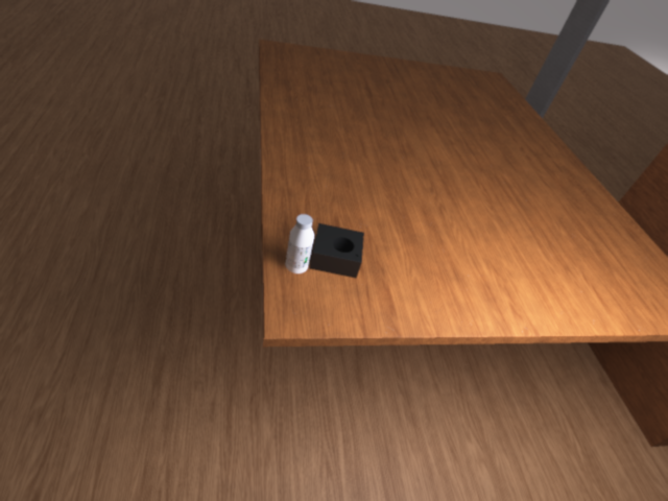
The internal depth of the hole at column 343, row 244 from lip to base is 36 millimeters.
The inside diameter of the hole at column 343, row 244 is 46 millimeters.
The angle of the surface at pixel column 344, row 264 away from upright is 2°.
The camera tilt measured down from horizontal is 44°.
